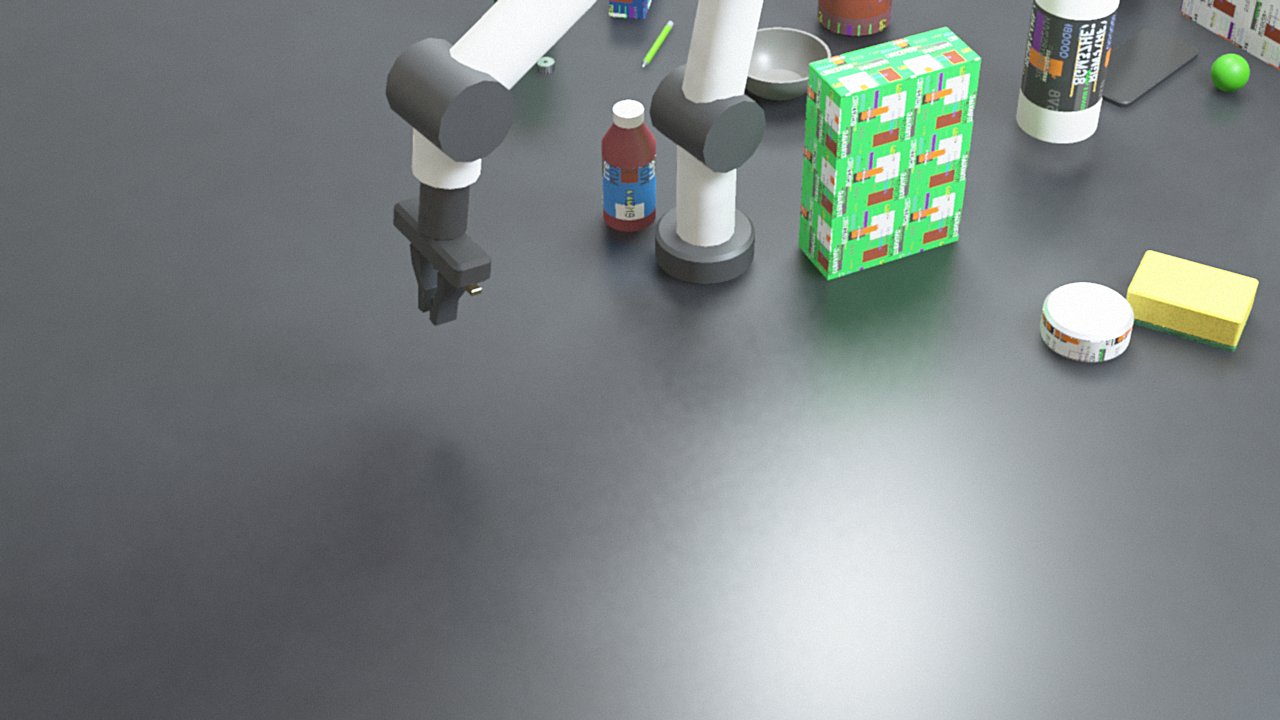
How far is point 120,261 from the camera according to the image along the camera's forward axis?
200.8cm

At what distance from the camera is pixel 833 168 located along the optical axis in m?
1.89

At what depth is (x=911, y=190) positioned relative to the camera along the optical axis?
1.95 meters

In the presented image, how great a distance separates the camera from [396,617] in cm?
164.6

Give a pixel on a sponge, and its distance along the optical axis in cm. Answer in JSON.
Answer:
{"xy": [1191, 300], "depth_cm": 189.1}

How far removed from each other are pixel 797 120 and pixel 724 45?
379 millimetres

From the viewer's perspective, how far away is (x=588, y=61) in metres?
2.29

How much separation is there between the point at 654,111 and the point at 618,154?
0.311 feet

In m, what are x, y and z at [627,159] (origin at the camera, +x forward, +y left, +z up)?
(1.983, 0.013, 0.201)

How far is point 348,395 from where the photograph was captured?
1.85 meters

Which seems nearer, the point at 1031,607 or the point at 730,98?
the point at 1031,607

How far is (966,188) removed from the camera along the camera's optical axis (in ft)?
6.88

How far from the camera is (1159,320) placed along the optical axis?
6.261 feet

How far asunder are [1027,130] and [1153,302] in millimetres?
341

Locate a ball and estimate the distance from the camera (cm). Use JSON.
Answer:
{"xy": [1230, 72], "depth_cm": 220.3}

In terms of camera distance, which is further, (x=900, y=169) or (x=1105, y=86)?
(x=1105, y=86)

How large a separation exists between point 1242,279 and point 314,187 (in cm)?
95.3

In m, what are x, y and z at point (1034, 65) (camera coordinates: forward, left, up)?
(2.119, -0.422, 0.315)

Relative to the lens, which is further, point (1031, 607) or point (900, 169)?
point (900, 169)
